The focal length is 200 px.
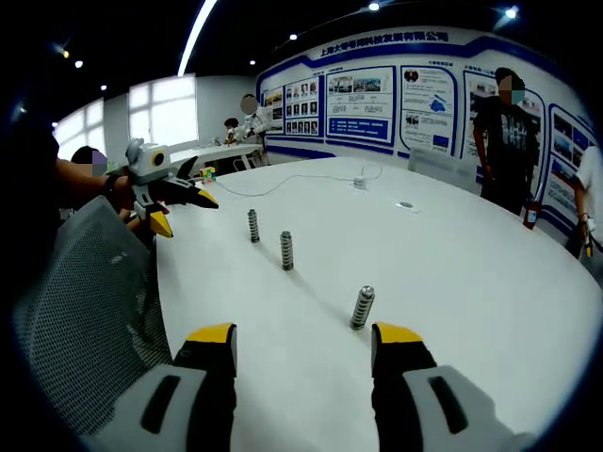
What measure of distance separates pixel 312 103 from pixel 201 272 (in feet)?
10.90

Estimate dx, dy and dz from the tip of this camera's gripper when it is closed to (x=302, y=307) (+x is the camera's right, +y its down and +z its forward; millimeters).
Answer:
(-7, 25, 94)

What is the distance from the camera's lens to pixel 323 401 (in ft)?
0.40

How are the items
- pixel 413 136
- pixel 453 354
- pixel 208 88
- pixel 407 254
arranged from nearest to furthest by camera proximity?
pixel 453 354 → pixel 407 254 → pixel 413 136 → pixel 208 88

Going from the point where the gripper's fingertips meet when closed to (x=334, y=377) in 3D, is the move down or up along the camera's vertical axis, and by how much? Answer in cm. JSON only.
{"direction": "down", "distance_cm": 6.9}

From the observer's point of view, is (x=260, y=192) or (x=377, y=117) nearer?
(x=260, y=192)

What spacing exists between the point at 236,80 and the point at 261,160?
2845 mm

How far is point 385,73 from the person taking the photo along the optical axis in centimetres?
163.1

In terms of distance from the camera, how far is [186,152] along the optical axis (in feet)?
8.53

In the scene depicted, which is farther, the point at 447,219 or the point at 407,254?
the point at 447,219

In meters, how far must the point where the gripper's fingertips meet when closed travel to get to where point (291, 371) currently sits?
0.07

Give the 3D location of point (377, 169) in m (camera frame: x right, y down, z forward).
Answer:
(0.356, -0.309, 0.901)

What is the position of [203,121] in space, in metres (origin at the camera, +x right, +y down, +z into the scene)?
(-2.242, -2.473, 3.473)

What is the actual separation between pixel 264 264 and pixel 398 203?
412mm

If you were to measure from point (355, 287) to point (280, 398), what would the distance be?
165 millimetres

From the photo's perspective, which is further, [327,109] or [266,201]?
[327,109]

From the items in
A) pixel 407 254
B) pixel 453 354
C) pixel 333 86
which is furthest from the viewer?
pixel 333 86

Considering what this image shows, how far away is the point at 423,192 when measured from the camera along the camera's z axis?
62.8 centimetres

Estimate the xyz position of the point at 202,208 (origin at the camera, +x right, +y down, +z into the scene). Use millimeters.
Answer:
(-277, -64, 480)

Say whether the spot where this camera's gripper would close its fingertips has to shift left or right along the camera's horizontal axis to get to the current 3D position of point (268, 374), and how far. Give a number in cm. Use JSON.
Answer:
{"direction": "left", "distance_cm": 3.7}

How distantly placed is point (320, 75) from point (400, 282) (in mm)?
3277

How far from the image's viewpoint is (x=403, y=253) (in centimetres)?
30.8

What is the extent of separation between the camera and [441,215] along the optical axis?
0.45 metres

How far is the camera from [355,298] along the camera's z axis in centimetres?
22.9

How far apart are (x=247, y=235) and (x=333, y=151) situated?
282.6cm

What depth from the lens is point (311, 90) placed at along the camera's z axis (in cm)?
265.7

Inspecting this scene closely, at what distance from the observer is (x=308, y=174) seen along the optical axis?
0.76m
